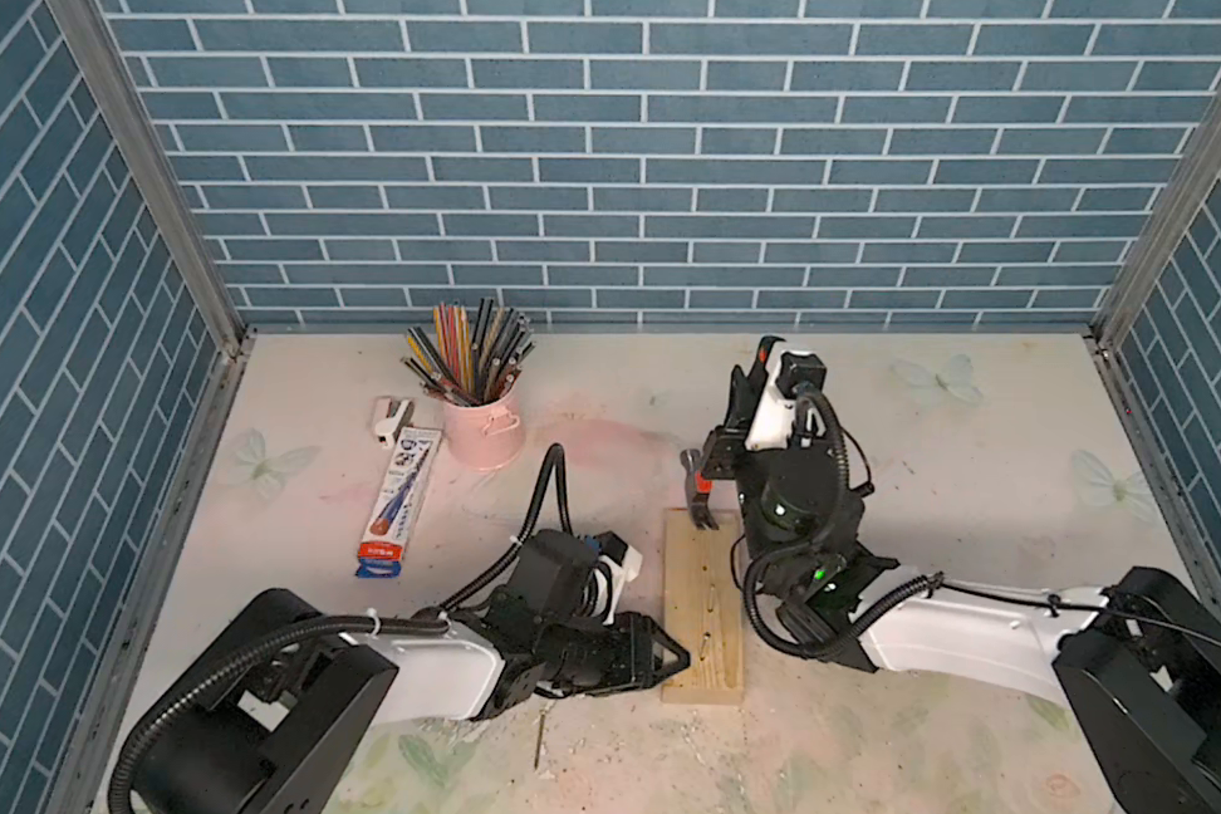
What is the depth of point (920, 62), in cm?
98.1
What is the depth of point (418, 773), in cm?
87.0
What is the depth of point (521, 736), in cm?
89.1
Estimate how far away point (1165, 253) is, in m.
1.16
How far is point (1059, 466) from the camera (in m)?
1.11
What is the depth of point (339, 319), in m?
1.26
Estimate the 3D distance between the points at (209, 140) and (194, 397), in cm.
34.0
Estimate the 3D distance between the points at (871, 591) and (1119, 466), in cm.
61.0
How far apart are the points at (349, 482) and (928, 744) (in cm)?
68.5
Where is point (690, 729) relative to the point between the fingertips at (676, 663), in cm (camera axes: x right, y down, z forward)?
1.3, 6.0, -1.2
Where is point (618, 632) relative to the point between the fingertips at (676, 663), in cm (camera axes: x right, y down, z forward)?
-5.5, -4.8, -7.3
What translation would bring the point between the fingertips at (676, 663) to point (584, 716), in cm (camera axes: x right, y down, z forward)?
-9.0, 5.3, 0.3
